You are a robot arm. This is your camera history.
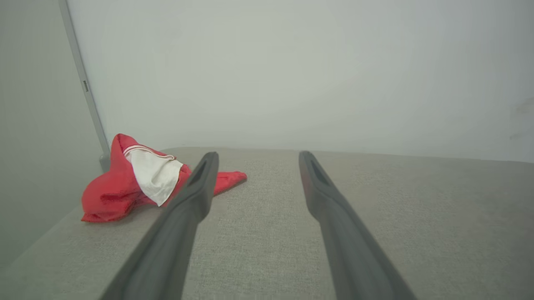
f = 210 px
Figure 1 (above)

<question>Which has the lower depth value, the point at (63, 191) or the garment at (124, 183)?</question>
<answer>The garment at (124, 183)</answer>
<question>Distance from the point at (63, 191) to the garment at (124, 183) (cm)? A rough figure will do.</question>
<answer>About 58 cm</answer>
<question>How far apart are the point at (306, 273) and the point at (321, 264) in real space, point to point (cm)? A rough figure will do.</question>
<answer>About 2 cm</answer>
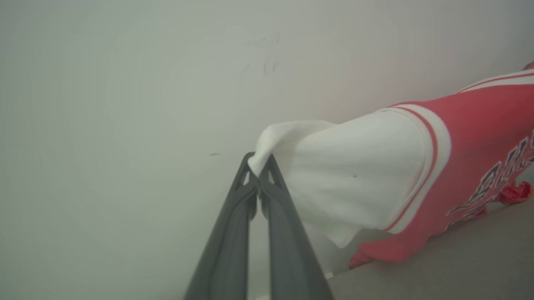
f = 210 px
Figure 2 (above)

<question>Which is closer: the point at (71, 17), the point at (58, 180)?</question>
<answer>The point at (71, 17)</answer>
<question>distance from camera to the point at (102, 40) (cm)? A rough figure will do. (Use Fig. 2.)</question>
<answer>About 23 cm</answer>
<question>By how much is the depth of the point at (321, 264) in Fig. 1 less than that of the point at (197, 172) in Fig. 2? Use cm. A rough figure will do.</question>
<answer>6 cm</answer>
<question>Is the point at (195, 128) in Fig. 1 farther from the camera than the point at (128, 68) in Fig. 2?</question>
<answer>Yes</answer>
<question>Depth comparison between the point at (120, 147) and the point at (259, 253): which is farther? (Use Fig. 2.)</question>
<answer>The point at (259, 253)</answer>
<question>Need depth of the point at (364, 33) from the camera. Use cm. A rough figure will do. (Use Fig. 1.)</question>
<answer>About 56 cm</answer>
